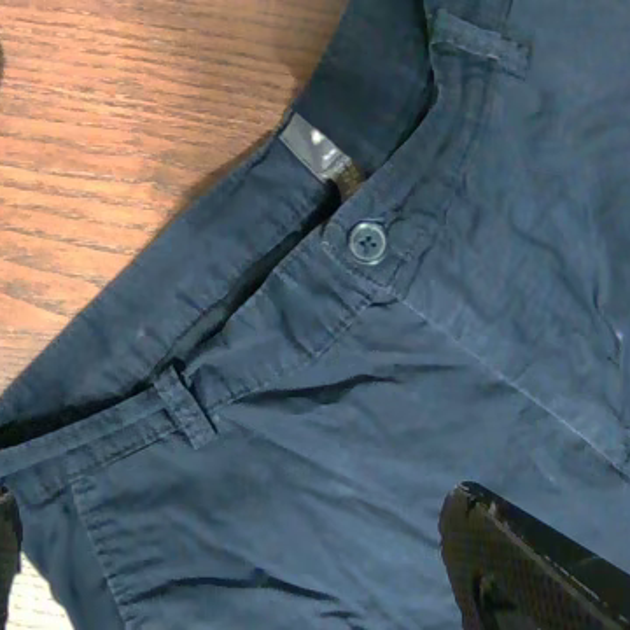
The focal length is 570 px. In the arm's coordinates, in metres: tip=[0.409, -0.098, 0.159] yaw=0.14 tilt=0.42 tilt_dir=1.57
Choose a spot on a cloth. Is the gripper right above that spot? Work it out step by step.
Cloth: at (497, 324)
Where the gripper would land: (207, 377)
Error right in the image: about 0.133 m
Error up in the image: about 0.025 m
Image right, in the arm's axes = (cos(yaw), sin(yaw)) = (cos(0.14), sin(0.14)) = (0.990, 0.140)
Image up, in the arm's axes = (-sin(yaw), cos(yaw)) = (-0.140, 0.990)
Move = error right * image right + error up * image up = 0.133 * (0.990, 0.140) + 0.025 * (-0.140, 0.990) = (0.128, 0.043) m
Target = tip + move = (0.409, -0.098) + (0.128, 0.043) = (0.537, -0.055) m
Length of the move = sqrt(0.128^2 + 0.043^2) = 0.135 m
Lined up (within 0.02 m)? 0.135 >= 0.02, so no
